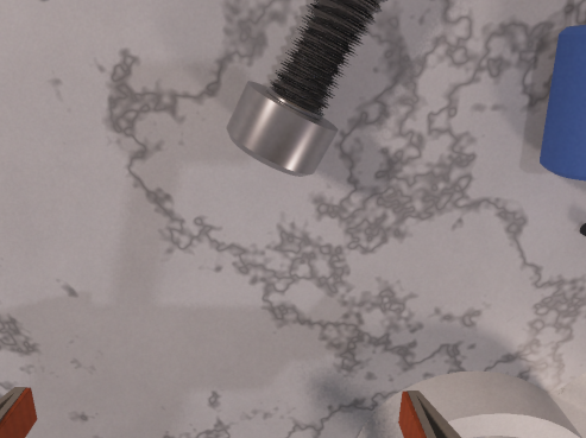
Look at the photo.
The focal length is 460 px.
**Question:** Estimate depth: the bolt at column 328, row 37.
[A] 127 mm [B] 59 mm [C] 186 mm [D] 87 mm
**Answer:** [A]

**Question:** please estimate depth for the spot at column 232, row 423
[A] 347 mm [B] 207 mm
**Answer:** [B]

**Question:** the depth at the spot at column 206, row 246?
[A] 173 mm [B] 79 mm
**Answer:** [A]

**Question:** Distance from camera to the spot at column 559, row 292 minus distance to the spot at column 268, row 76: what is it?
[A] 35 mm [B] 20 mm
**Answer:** [A]

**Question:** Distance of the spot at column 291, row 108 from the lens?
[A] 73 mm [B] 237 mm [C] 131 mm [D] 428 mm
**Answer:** [C]

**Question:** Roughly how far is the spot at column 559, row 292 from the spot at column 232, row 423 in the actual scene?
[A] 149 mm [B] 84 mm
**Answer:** [A]

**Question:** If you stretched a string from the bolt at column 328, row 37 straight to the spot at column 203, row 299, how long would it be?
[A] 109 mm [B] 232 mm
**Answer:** [A]

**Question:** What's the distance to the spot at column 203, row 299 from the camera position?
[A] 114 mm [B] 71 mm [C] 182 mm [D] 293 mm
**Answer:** [C]

